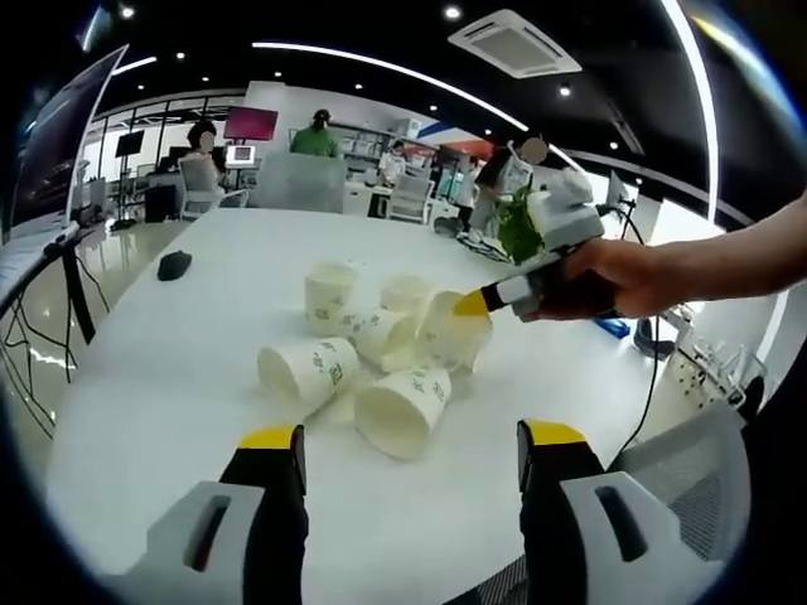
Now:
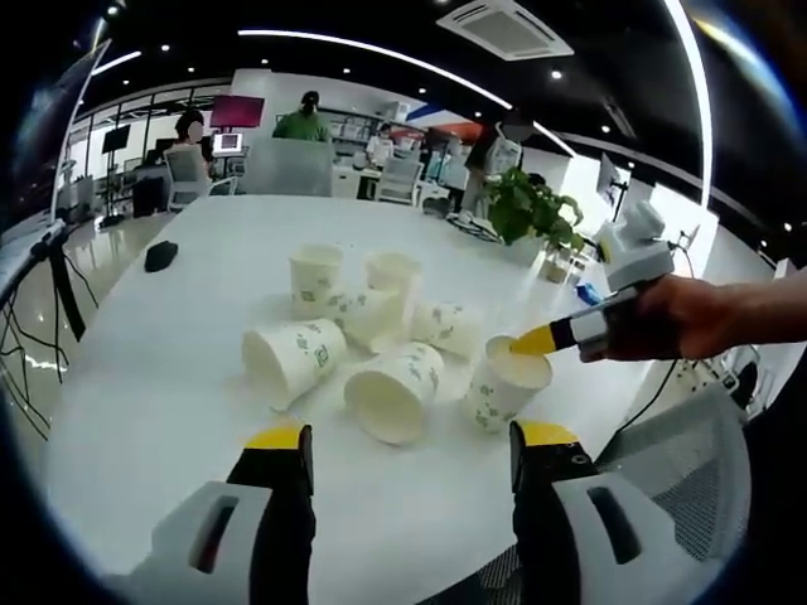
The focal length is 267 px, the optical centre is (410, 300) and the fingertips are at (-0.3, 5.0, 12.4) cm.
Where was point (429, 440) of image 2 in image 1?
[436, 456]
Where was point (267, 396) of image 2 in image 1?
[281, 410]
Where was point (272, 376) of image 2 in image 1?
[288, 391]
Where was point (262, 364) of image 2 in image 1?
[278, 380]
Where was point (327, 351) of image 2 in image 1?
[341, 369]
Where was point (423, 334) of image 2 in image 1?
[432, 354]
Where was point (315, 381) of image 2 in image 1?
[329, 397]
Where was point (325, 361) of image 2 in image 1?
[339, 379]
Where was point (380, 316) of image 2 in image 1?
[392, 336]
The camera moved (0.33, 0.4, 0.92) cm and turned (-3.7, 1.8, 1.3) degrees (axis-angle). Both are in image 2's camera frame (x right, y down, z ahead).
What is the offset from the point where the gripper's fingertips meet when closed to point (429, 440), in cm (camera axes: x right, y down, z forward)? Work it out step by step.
Match in image 1: (436, 456)
Lens distortion: too large to triangulate
Depth ≈ 22.4 cm
Right of the camera ≈ 1.8 cm
Down from the camera ≈ 13.0 cm
From the fingertips = (right, down, depth) − fingertips = (1.8, 13.0, 22.4) − (-0.3, 5.0, 12.4) = (2.1, 8.0, 10.0) cm
Between the fingers? no
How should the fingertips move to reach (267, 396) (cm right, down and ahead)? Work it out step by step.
Match in image 1: (281, 410)
Lens distortion: too large to triangulate
Depth ≈ 21.0 cm
Right of the camera ≈ -13.2 cm
Down from the camera ≈ 8.9 cm
From the fingertips = (right, down, depth) − fingertips = (-13.2, 8.9, 21.0) − (-0.3, 5.0, 12.4) = (-12.9, 3.9, 8.6) cm
Between the fingers? no
